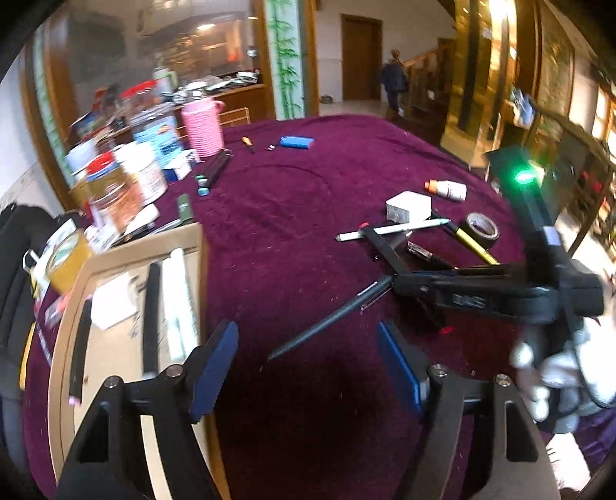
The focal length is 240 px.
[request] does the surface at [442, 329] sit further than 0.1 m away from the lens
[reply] Yes.
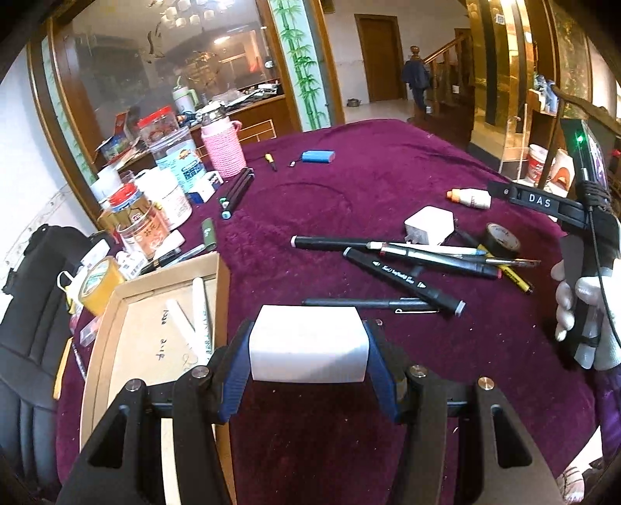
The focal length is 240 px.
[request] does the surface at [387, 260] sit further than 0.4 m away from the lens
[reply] No.
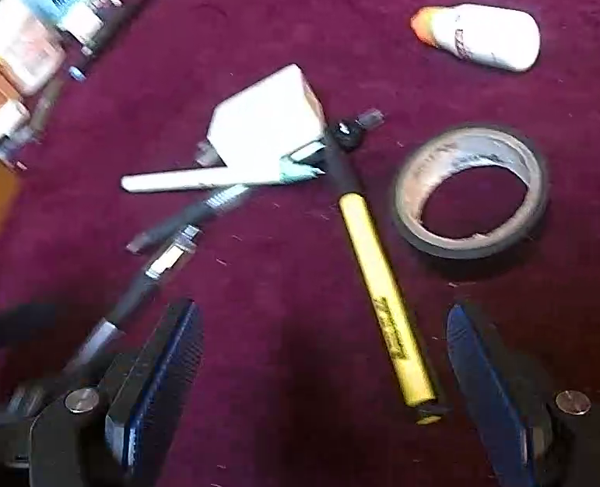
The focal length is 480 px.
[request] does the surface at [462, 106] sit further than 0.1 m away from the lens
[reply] Yes.
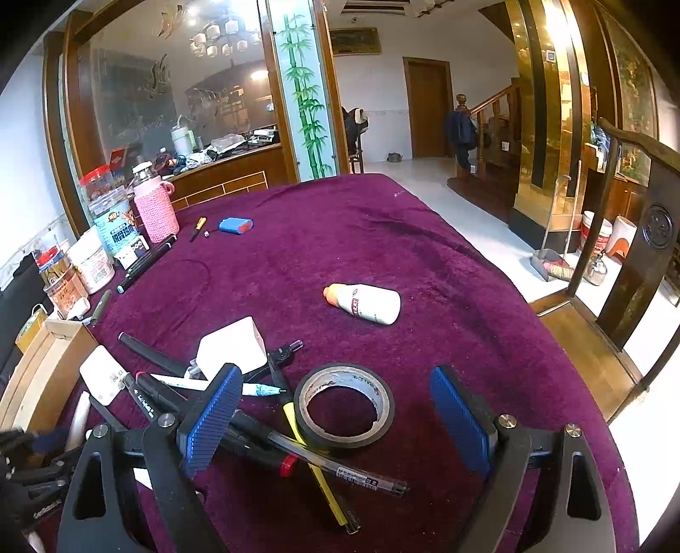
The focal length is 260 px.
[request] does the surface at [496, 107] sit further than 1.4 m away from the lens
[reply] Yes.
